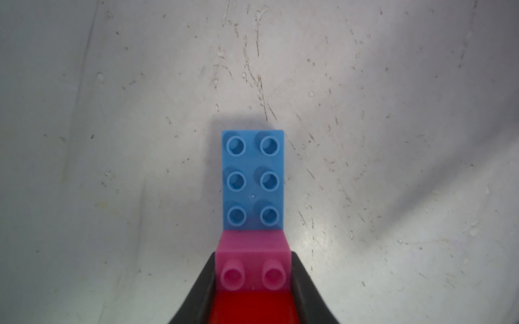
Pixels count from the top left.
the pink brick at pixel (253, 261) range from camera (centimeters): 8
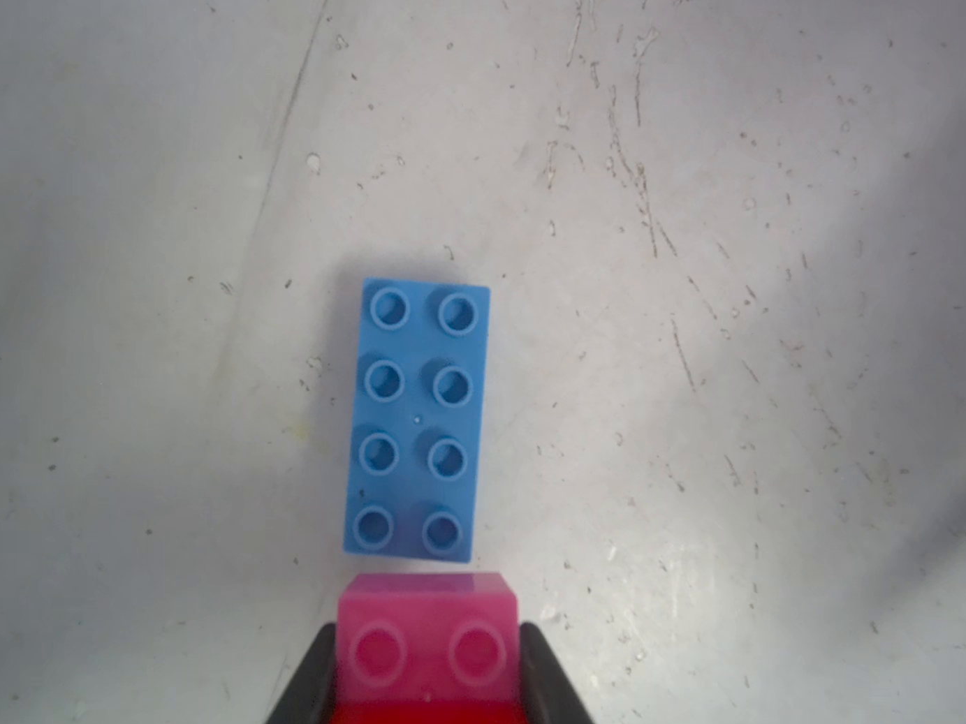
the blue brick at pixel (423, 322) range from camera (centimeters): 11
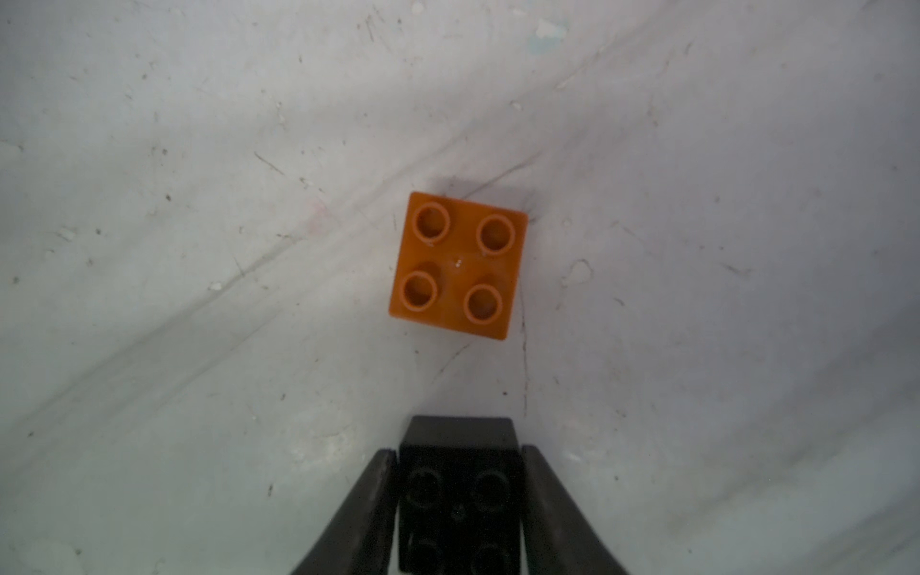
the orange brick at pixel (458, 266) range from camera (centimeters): 8
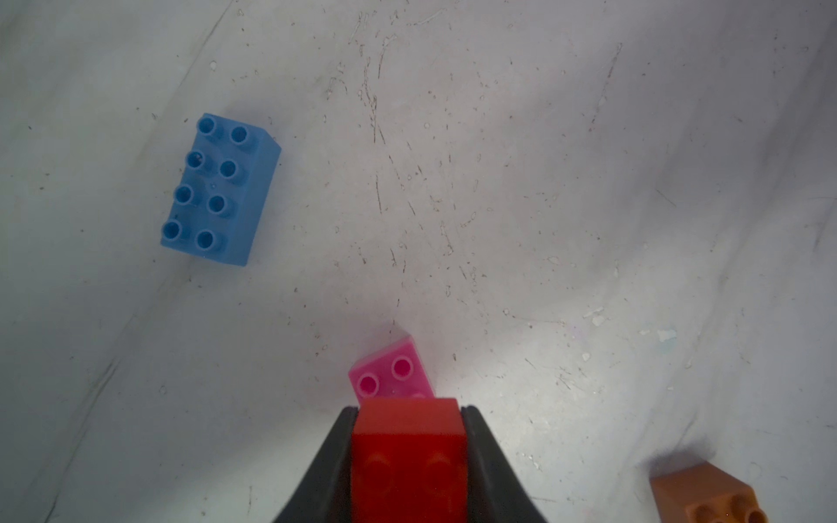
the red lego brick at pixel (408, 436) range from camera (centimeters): 8
